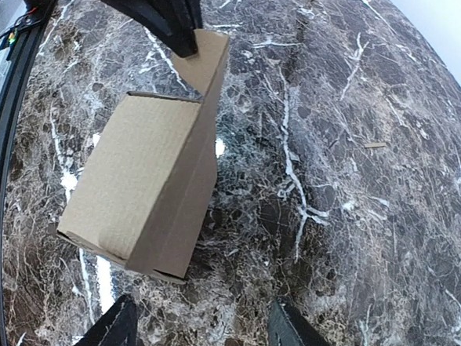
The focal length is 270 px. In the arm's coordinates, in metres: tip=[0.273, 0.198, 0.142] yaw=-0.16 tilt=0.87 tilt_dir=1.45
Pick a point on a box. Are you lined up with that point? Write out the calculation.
Box: pixel (136, 211)
Spot straight below the gripper: (211, 297)
Offset right in the image ~ -0.036 m
Offset up in the image ~ 0.047 m
Image right, in the arm's axes = (cos(yaw), sin(yaw)) = (cos(-0.16), sin(-0.16)) = (0.987, -0.159)
Image up, in the arm's axes = (-sin(yaw), cos(yaw)) = (0.159, 0.987)
Move = offset right * image right + offset up * image up = -0.036 * (0.987, -0.159) + 0.047 * (0.159, 0.987) = (-0.028, 0.052) m
New position = tip + move = (0.273, 0.198) + (-0.028, 0.052) = (0.245, 0.250) m
Distance to move = sqrt((-0.028)**2 + 0.052**2) = 0.059 m
Lined up (within 0.02 m)? 0.059 >= 0.02, so no
